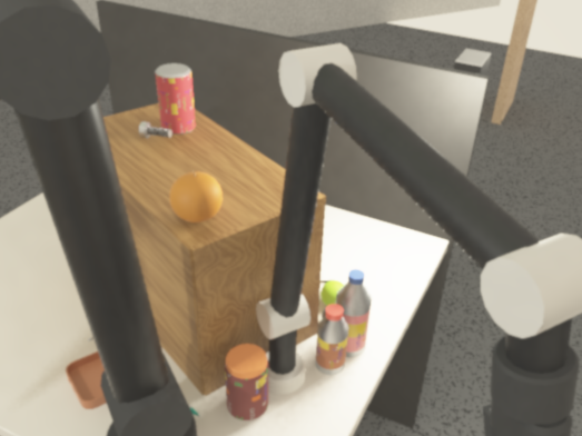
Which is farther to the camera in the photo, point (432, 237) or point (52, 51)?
point (432, 237)

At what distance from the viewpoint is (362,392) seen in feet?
3.612

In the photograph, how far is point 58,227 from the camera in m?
0.710

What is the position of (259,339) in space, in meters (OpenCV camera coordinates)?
(-0.056, 0.220, 1.111)

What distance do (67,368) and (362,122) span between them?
0.767 meters

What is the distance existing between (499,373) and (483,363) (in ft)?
5.685

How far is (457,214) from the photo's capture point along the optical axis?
1.709ft

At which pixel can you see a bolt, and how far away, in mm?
(154, 131), 1186 mm

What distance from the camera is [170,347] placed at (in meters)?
1.142

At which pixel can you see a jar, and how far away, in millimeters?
(246, 382), 988 millimeters

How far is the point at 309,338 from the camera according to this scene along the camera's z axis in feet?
3.969

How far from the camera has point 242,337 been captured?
1.075 meters

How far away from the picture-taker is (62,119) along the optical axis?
2.045 feet

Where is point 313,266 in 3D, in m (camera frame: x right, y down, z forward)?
(0.041, 0.087, 1.109)

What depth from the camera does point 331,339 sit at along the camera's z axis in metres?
1.082

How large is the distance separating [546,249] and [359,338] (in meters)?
0.715

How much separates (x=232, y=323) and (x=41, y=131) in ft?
1.679

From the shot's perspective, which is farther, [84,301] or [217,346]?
[217,346]

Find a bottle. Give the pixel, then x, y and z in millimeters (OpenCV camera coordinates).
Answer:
(332,342), at (73, 220, 1085)

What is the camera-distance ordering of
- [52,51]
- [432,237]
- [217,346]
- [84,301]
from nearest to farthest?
[52,51], [84,301], [217,346], [432,237]
